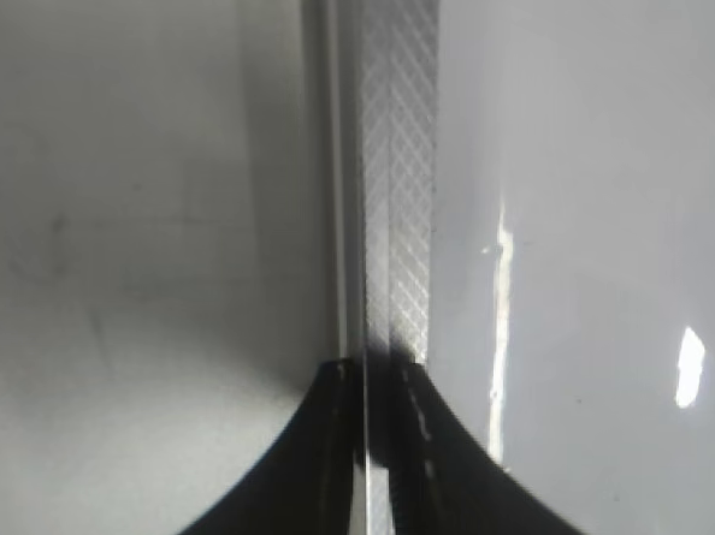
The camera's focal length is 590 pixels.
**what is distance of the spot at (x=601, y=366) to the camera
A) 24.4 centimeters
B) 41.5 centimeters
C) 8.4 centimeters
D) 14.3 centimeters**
D

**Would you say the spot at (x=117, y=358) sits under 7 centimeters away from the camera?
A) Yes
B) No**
B

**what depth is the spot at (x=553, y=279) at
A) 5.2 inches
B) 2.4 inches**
A

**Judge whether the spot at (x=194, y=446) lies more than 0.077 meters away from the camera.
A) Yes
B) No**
A

